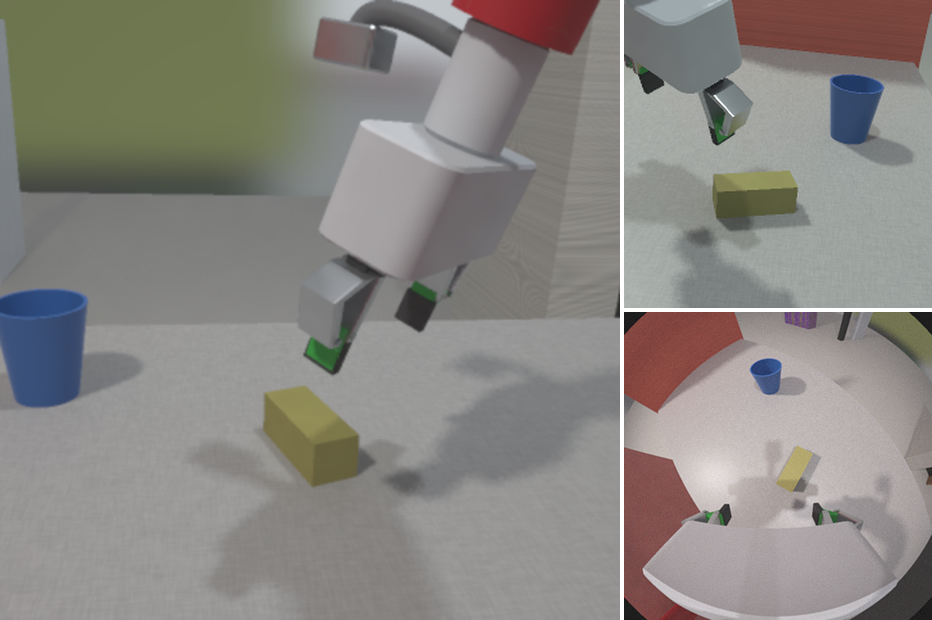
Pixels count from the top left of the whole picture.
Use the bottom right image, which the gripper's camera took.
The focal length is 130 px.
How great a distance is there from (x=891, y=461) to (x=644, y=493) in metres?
0.883

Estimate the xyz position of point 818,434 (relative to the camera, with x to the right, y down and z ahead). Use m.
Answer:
(0.091, -0.070, 0.266)

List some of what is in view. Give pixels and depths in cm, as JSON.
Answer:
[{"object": "cup", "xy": [769, 381], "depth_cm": 22.9}, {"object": "block", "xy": [794, 468], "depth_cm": 22.9}]

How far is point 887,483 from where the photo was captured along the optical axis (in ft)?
0.770

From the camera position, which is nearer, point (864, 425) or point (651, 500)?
point (864, 425)

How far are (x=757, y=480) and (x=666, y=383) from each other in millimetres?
561

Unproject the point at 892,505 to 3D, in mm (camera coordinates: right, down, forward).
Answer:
(305, 105, 225)

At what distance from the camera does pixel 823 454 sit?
25.9 centimetres

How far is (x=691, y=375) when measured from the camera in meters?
0.346

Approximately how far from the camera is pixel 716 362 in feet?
1.111

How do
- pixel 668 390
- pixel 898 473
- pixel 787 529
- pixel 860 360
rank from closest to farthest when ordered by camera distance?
pixel 787 529 < pixel 898 473 < pixel 668 390 < pixel 860 360

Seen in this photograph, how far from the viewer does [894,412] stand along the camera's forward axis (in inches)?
34.88

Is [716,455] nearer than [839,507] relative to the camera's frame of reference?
No

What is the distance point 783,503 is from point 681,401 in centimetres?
49.5

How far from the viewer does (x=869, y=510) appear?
0.232 metres

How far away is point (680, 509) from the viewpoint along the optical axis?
0.460 metres

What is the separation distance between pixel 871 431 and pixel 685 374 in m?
0.715

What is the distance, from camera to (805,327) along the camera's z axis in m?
1.149
